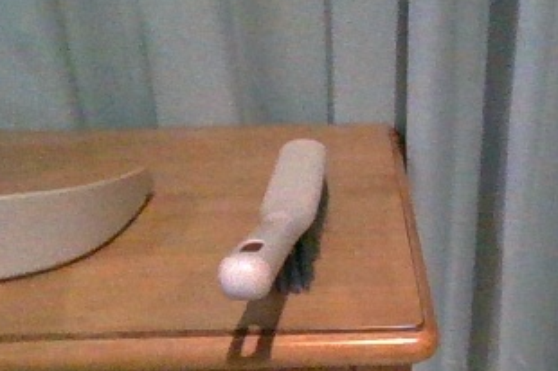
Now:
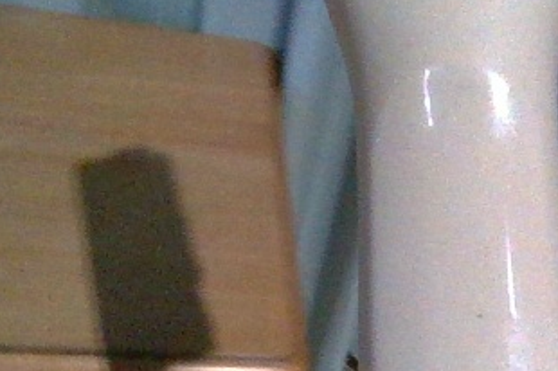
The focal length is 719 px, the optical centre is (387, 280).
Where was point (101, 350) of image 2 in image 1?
[261, 329]
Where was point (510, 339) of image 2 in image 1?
out of view
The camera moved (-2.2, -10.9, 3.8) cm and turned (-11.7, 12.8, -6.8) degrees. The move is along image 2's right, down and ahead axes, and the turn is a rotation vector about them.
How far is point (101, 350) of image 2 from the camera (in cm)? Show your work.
Match in image 1: (261, 329)
Lens distortion: small
Without the rotation = (261, 329) rotated by (11.7, -12.8, 6.8) degrees = (87, 153)
Parallax in y = 153 - 350 = -197 px
Pixels from centre = 153 - 280 = -127 px
Depth = (focal length · move down - pixels from centre · move ahead) / parallax = (719 · (-10.9) - (-127) · 3.8) / (-197) = (-7837.1 - (-482.6)) / (-197) = -7354.5 / (-197) = 37.3 cm
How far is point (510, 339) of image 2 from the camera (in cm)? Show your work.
Match in image 1: out of view, so can't triangulate
Estimated depth ≈ 7.0 cm
